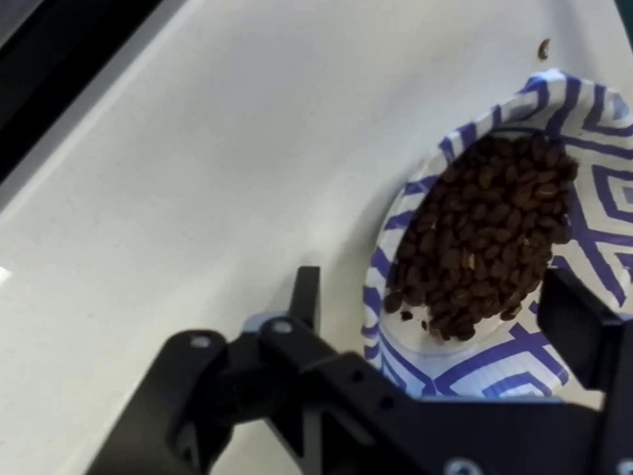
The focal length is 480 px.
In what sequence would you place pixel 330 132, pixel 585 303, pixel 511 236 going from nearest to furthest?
pixel 585 303
pixel 330 132
pixel 511 236

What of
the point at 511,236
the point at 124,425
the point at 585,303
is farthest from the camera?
the point at 511,236

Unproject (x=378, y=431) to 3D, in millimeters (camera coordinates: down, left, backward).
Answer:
(31, -10, -77)

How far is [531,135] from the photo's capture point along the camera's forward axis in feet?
0.614

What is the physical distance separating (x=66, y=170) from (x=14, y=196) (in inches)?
0.55

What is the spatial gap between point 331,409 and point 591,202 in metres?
0.172

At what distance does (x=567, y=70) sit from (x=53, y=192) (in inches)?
7.66

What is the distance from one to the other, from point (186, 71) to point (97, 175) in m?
0.037

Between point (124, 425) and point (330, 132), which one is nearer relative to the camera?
point (124, 425)

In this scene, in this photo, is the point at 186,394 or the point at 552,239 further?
the point at 552,239

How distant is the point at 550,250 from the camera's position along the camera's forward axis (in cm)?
22.0

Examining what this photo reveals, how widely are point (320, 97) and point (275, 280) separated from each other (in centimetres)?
6.4

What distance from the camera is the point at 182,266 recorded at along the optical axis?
0.154 m

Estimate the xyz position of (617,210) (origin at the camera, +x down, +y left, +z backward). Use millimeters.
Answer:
(-12, -129, -202)

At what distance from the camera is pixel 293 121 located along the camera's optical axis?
15.3 cm

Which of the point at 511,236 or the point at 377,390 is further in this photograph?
the point at 511,236

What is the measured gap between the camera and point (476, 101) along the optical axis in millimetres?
182

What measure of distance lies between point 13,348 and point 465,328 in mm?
174

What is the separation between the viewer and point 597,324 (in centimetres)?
12.4

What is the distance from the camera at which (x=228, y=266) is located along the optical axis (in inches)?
6.34

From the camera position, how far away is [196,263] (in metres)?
0.156

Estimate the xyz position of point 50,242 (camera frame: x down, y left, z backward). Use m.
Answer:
(0.001, 0.072, -0.135)

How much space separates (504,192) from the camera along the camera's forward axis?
0.192 meters
